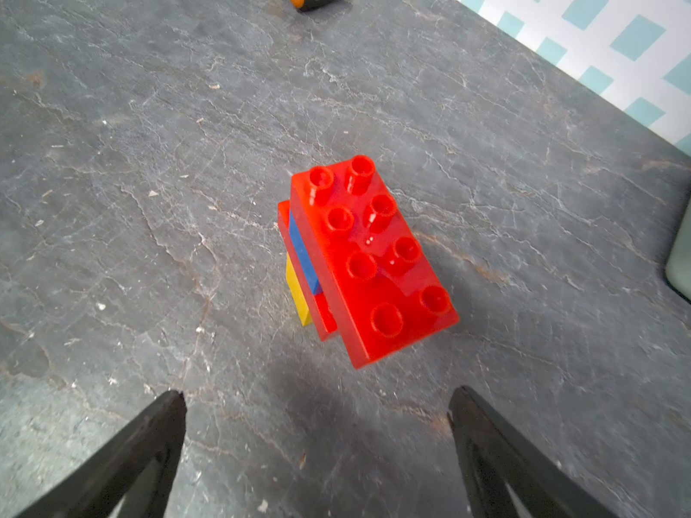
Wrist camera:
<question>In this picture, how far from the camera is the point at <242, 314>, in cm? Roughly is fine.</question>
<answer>Roughly 17 centimeters</answer>
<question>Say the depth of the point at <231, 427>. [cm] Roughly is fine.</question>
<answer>Roughly 15 centimeters</answer>
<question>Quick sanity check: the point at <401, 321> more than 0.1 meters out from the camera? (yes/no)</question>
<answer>No</answer>
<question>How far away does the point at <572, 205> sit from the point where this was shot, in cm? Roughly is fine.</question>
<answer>Roughly 27 centimeters</answer>
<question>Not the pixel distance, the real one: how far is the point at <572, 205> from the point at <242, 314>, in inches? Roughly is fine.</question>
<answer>Roughly 11 inches</answer>
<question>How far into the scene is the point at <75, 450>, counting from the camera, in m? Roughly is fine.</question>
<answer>Roughly 0.13 meters</answer>
